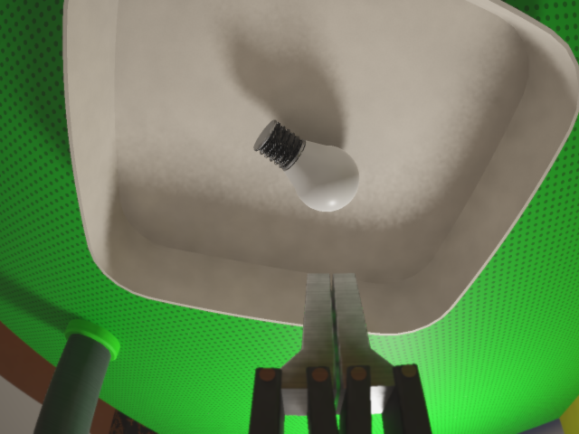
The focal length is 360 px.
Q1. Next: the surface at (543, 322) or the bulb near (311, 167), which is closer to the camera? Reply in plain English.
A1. Between the surface at (543, 322) and the bulb near (311, 167), the lens is nearest to the bulb near (311, 167).

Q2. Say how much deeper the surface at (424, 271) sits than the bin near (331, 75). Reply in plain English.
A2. The surface at (424, 271) is farther from the camera than the bin near (331, 75) by 4.4 inches.

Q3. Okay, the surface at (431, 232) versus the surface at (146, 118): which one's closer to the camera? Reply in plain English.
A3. In this photo, of the surface at (431, 232) and the surface at (146, 118), the one closer to the camera is the surface at (146, 118).

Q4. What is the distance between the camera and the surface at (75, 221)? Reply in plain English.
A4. Looking through the camera, the surface at (75, 221) is about 12.8 inches away.

